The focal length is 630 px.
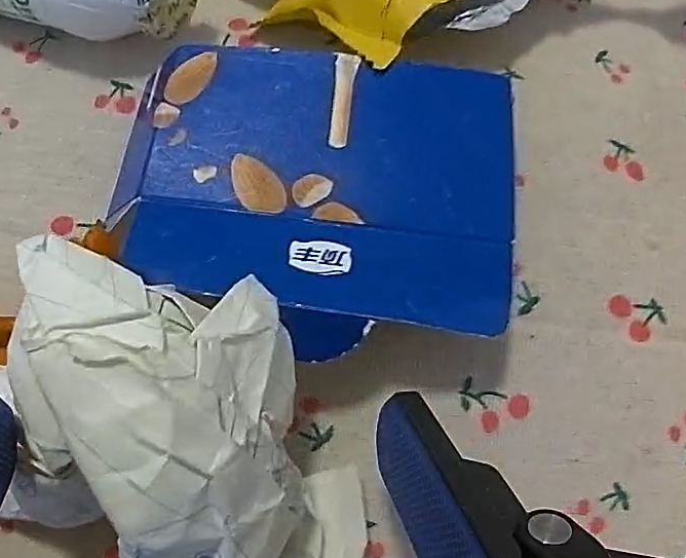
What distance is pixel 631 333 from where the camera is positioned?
152 mm

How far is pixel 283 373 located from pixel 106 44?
13.2cm

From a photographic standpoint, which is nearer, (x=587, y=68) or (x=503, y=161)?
(x=503, y=161)

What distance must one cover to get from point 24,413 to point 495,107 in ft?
0.42

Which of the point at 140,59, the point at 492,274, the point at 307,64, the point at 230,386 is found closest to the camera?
the point at 230,386

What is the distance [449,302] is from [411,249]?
0.01m

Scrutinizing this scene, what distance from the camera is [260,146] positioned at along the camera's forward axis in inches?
5.81

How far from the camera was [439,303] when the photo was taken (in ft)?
0.43

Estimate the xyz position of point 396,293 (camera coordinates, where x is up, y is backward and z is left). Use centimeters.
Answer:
(-0.3, -13.1, -1.1)

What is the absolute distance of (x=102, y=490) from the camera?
98 millimetres

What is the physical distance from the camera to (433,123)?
15.0 centimetres

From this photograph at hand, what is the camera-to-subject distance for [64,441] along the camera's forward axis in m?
0.10

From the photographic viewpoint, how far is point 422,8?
0.499ft

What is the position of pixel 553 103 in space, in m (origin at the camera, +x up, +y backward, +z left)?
(0.050, -0.176, -0.064)

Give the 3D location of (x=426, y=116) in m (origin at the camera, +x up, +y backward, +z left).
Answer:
(0.039, -0.151, -0.021)

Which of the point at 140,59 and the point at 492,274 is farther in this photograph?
the point at 140,59

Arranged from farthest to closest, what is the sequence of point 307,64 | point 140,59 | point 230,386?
point 140,59 → point 307,64 → point 230,386

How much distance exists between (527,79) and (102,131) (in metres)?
0.13

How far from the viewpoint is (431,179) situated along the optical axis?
0.475 ft

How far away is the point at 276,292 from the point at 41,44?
5.13 inches

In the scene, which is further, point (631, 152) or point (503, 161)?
point (631, 152)

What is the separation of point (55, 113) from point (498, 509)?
0.16 m

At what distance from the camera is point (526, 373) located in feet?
0.49
